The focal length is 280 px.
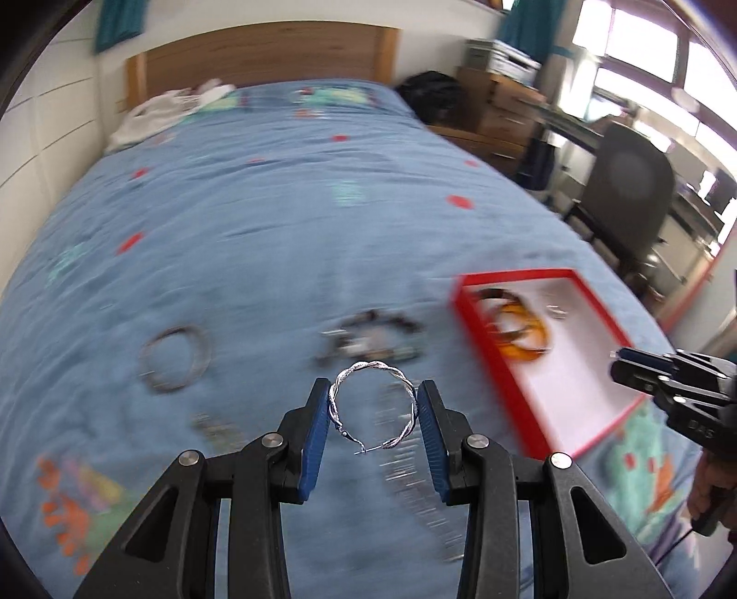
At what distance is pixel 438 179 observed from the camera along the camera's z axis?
526 mm

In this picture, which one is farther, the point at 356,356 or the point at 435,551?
the point at 356,356

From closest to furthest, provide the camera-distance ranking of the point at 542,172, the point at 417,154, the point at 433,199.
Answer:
the point at 433,199 < the point at 417,154 < the point at 542,172

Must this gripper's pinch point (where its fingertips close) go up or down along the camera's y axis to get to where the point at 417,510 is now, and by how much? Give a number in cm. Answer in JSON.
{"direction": "down", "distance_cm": 10.5}

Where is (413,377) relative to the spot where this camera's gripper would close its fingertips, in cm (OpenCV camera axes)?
(3.3, 1.7, 9.9)

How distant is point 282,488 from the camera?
0.198ft

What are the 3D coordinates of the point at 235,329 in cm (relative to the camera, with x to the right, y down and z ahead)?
(-12.6, 1.4, 23.7)

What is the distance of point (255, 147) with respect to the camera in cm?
55.4

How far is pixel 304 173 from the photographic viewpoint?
461 mm

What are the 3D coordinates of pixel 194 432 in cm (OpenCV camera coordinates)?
(-14.2, 9.3, 17.7)

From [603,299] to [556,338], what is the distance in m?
0.17

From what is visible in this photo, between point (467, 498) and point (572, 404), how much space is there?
251 mm

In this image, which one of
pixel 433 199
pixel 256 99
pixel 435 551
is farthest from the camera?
pixel 256 99

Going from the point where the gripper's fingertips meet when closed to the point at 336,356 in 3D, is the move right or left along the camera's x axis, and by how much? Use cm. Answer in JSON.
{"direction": "left", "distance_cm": 3.2}

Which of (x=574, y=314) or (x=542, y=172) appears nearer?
(x=574, y=314)

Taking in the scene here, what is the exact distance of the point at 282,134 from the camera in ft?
2.06

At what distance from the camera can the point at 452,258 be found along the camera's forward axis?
13.62 inches

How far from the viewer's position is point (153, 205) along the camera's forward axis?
14.16 inches

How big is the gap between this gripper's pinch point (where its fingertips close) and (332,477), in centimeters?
9.8

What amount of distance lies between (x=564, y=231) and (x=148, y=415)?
725 mm

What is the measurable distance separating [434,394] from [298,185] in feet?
1.41

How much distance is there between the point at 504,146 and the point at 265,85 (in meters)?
1.43

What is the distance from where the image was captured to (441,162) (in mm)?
611

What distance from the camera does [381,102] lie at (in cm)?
100.8

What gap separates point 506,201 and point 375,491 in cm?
57.3

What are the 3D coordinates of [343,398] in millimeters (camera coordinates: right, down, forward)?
(-23, 66, 213)
